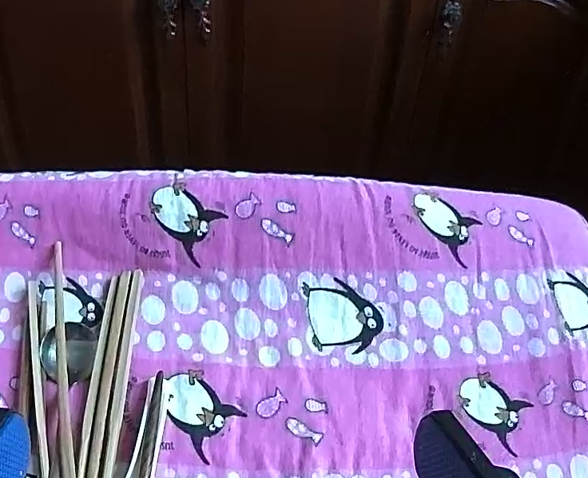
The camera depth at the surface at [557, 25] is 71.8 cm.
The camera depth at the surface at [146, 297] is 32.7 cm.
The camera depth at the surface at [504, 345] is 31.7 cm.
